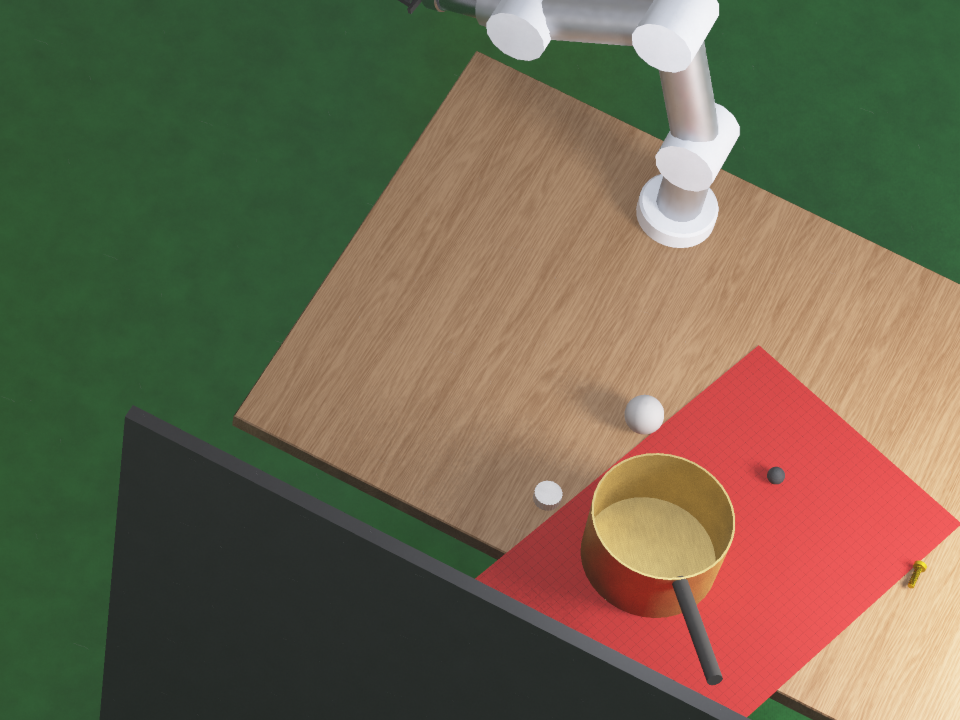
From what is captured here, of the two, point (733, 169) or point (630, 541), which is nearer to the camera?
point (630, 541)

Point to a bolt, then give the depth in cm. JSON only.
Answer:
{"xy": [916, 573], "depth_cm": 467.8}

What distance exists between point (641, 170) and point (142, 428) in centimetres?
115.4

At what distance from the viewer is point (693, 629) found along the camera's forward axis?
4.45m

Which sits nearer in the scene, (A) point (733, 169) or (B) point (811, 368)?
(B) point (811, 368)

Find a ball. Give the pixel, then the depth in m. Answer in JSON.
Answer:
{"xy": [644, 414], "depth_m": 4.716}

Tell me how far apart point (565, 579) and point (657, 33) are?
767mm

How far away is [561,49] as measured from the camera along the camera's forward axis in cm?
603.2

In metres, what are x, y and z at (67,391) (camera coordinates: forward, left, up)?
(5.502, 0.682, -0.052)

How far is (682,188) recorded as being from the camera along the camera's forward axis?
15.870ft

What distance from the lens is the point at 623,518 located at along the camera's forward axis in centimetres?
467.5

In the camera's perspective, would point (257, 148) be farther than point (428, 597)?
Yes

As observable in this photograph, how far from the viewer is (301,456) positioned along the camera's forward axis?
468.5cm

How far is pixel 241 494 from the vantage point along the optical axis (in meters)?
4.16

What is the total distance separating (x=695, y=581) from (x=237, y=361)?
1296mm

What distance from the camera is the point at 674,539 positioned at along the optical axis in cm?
466.7

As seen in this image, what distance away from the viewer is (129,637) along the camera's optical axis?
460.2 cm

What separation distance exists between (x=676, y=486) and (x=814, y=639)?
0.941 feet

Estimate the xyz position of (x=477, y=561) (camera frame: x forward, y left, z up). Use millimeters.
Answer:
(5432, 4, -329)
